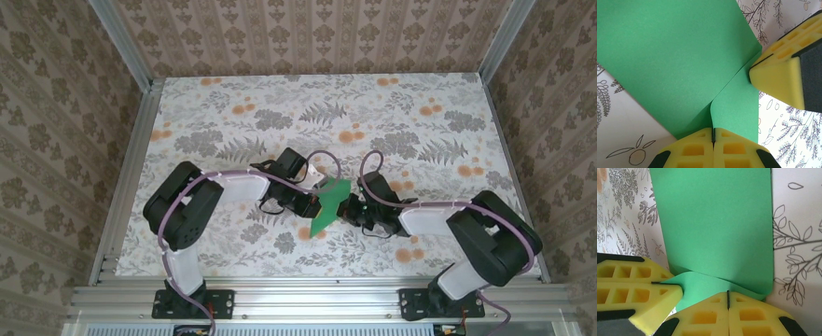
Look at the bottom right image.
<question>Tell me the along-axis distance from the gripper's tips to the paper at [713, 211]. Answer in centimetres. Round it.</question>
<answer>2</answer>
